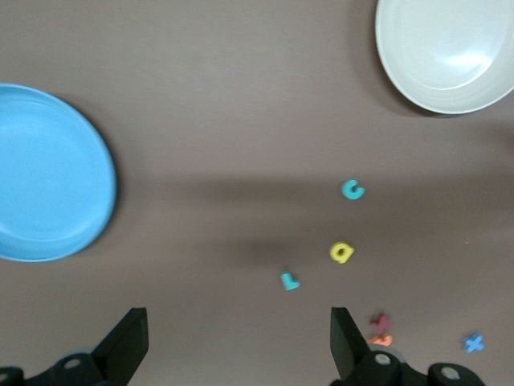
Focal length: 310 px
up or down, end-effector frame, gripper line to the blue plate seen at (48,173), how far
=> 0.072 m up
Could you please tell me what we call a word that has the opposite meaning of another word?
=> An antonym.
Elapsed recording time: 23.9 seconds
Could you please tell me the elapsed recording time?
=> The elapsed recording time is 23.9 seconds.
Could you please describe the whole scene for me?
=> A robot's two dark gripper fingers reach in from the bottom of the view over a plain greyish-brown surface. A round dish is partly visible on the left and another at the top right. Several small, colourful pieces, some shaped like letters, are scattered between them and towards the lower right.
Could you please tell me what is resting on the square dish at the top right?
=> The dish at the top right is actually round, and nothing appears to be resting on it.
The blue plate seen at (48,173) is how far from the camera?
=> ~0.363 m
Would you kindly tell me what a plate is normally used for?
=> A plate is normally used for serving and eating food.
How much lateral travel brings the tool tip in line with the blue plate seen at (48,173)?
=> 0.238 m to the left
